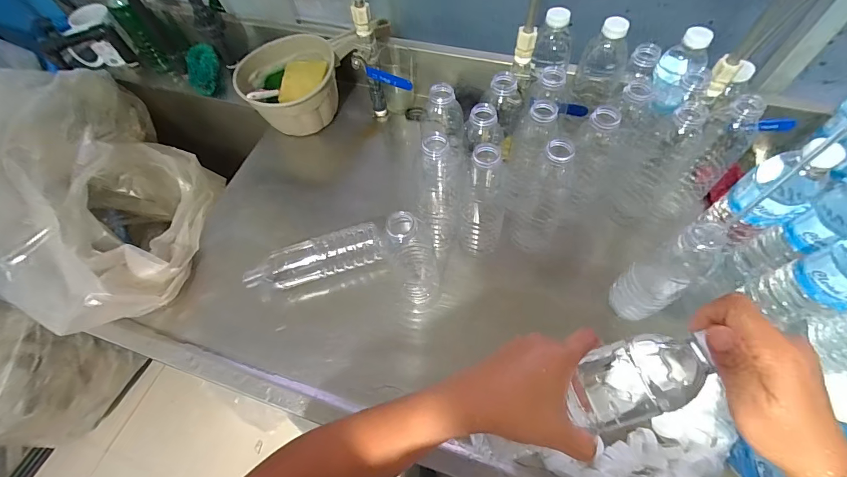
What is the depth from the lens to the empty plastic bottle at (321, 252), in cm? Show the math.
Edge pixels: (242, 281), (380, 239)
Real size across the line of sight ≈ 21.8 cm
Apparent size = √((380 - 242)² + (281 - 239)²) = 144 px
Focal length ≈ 380 px
Distance from the camera = focal length · real size / apparent size = 380 · 21.8 / 144 = 57.5 cm
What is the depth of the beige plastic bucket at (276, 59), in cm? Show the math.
Edge pixels: (232, 83), (337, 83)
Real size across the line of sight ≈ 19.3 cm
Apparent size = 337 - 232 = 105 px
Distance from the camera = focal length · real size / apparent size = 380 · 19.3 / 105 = 69.8 cm
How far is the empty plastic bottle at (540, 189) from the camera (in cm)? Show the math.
Edge pixels: (571, 143), (521, 249)
Real size across the line of sight ≈ 15.5 cm
Apparent size = √((571 - 521)² + (249 - 143)²) = 117 px
Distance from the camera = focal length · real size / apparent size = 380 · 15.5 / 117 = 50.3 cm
